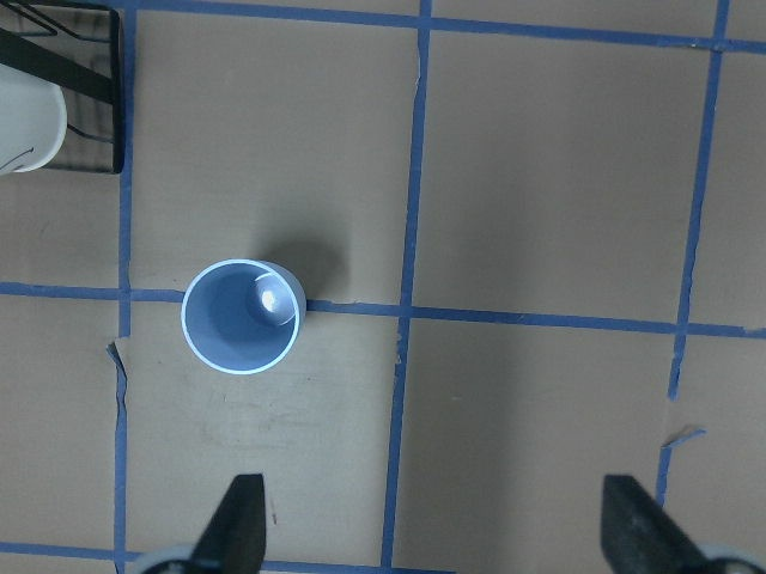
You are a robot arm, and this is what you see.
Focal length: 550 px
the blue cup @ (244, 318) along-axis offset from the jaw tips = 0.314 metres
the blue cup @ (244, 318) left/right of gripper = Left
